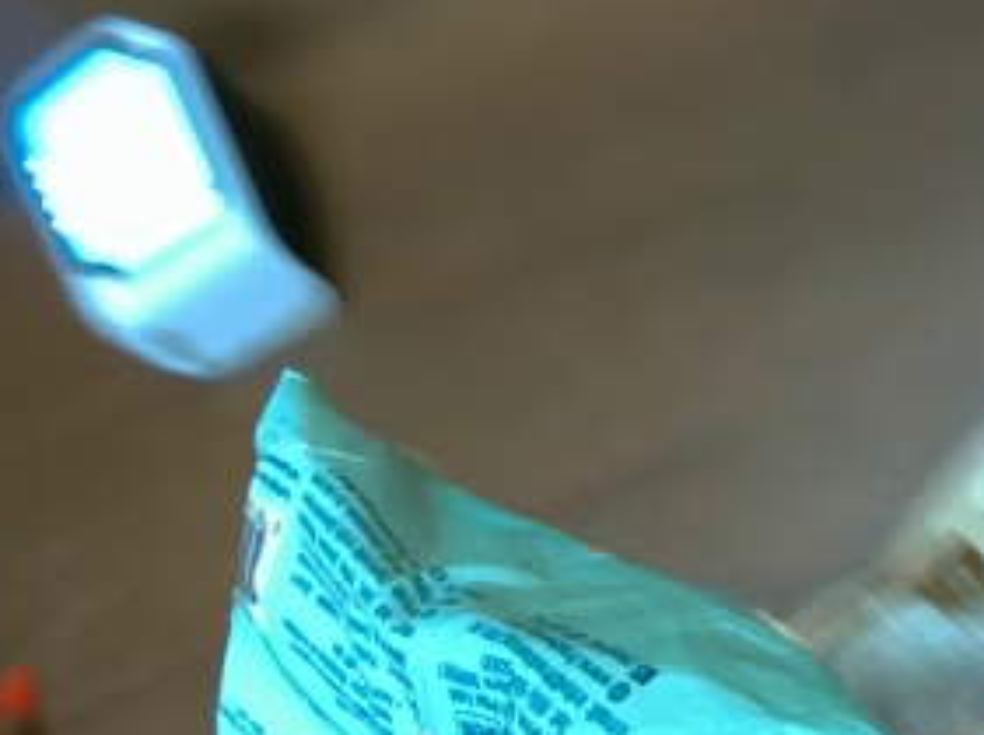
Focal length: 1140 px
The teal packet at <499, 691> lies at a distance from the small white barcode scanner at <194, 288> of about 42.3 centimeters.
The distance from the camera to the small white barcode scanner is 47.5 centimeters.
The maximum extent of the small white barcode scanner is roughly 15.3 centimeters.
